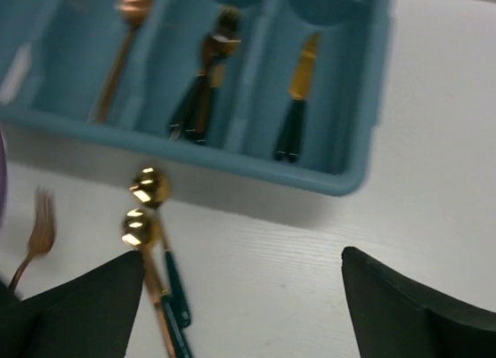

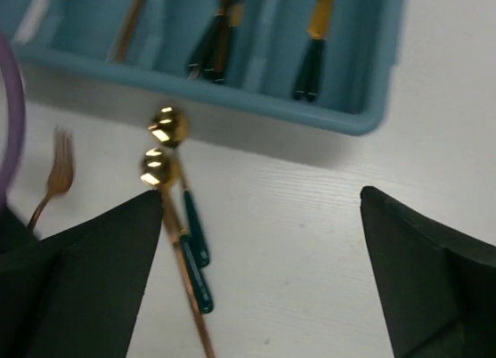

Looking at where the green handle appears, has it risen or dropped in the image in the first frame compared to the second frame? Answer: dropped
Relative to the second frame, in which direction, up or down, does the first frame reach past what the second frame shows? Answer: up
